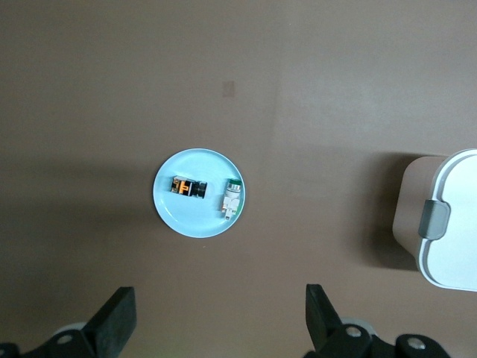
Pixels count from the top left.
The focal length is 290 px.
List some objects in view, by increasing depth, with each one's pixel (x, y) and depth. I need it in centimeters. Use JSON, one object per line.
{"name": "white plastic container", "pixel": [435, 219], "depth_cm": 46.0}
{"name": "light blue plate", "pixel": [191, 217], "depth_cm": 60.7}

